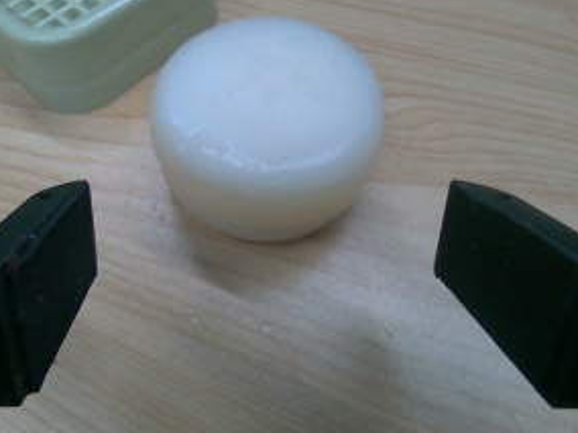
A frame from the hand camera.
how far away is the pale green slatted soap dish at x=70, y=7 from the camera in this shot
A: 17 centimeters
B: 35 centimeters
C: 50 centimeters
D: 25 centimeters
A
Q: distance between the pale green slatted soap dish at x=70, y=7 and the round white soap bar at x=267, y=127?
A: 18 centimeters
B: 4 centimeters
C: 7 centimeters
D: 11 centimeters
D
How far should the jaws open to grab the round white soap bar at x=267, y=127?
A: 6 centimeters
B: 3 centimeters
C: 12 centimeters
A
